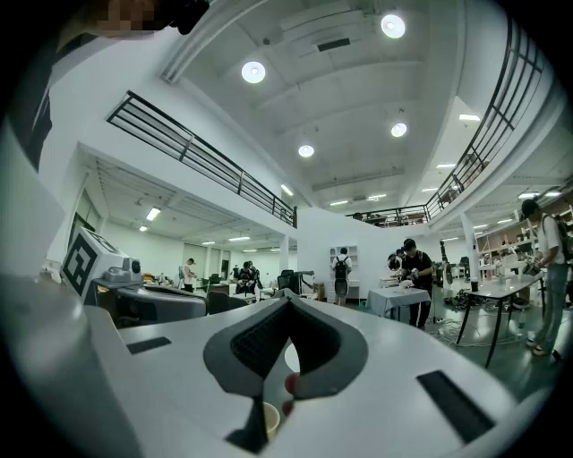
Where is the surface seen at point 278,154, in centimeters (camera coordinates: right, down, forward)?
(-40.2, -324.7, 515.6)

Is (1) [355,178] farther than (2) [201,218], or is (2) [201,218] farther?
(1) [355,178]

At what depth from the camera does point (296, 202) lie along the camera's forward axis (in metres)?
8.81

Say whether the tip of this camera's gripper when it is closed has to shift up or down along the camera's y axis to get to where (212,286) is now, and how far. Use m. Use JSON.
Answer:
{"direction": "down", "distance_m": 1.947}

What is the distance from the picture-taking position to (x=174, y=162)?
1750 millimetres

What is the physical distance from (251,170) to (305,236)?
129.26 inches

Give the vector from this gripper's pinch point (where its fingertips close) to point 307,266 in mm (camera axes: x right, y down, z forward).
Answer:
(750, 1270, 5094)

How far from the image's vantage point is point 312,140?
5005mm

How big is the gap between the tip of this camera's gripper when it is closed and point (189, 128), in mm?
3925

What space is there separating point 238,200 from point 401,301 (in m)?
3.67

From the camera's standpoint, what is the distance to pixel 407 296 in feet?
4.80

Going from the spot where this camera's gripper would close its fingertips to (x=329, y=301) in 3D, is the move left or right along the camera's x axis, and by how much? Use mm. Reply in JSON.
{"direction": "right", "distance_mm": 1402}

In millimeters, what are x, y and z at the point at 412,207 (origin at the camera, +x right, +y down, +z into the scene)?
(5933, -1222, 5118)

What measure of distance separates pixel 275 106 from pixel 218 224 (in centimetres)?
448.9

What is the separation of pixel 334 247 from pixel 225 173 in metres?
4.18

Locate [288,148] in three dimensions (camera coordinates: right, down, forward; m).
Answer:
(0.007, -3.726, 5.407)

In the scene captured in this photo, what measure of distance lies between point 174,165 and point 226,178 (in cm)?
143.7

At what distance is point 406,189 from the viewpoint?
22.849ft

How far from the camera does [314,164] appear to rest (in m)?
6.42

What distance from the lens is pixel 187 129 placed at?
1.99 metres

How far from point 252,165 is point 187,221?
115.79 inches

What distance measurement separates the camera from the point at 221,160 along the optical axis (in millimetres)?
3009

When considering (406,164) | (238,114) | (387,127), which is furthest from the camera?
(406,164)

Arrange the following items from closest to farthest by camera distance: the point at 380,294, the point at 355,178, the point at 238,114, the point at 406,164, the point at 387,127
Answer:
the point at 380,294 < the point at 238,114 < the point at 387,127 < the point at 406,164 < the point at 355,178

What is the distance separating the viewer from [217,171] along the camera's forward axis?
2.89m

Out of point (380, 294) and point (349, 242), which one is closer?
point (380, 294)

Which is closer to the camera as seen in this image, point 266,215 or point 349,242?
point 266,215
